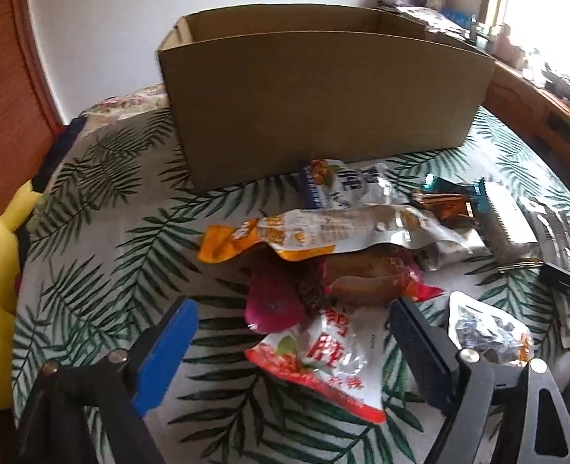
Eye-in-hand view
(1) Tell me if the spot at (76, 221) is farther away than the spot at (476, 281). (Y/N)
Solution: Y
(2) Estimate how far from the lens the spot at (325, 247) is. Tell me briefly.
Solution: Roughly 5.8 inches from the viewpoint.
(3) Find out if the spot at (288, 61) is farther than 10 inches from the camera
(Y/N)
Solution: N
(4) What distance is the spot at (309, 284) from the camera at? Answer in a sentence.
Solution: It's roughly 5.8 inches from the lens.
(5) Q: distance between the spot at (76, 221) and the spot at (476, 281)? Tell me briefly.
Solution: Just about 13.8 inches.
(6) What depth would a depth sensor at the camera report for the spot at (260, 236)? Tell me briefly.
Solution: Estimated at 5.8 inches.
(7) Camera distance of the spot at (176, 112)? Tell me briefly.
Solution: Maybe 6.1 inches.
